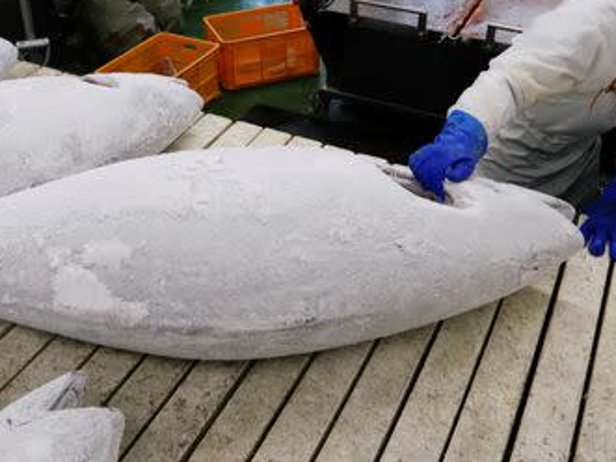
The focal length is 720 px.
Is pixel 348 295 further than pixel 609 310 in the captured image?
No

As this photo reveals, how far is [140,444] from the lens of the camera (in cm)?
136

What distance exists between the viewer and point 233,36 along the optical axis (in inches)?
175

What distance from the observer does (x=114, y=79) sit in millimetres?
2006

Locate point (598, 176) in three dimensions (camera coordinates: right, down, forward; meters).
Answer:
(1.18, -0.25, 3.28)

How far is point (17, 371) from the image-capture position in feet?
4.77

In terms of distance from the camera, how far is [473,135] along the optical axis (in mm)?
1974

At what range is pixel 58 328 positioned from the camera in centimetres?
147

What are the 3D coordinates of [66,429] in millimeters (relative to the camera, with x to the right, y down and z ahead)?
(-400, 321, 1184)

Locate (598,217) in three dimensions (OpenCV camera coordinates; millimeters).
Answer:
(787, -56, 2204)

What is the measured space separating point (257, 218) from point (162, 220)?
7.5 inches

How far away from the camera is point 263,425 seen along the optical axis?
142 cm

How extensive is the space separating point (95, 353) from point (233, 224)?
16.1 inches

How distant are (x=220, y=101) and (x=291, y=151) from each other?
8.72 ft

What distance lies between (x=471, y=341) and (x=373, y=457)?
0.37m

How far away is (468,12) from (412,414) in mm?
2002

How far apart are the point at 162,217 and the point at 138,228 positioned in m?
0.05

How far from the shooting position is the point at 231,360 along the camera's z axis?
5.01 feet

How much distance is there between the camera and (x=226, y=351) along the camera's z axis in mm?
1474
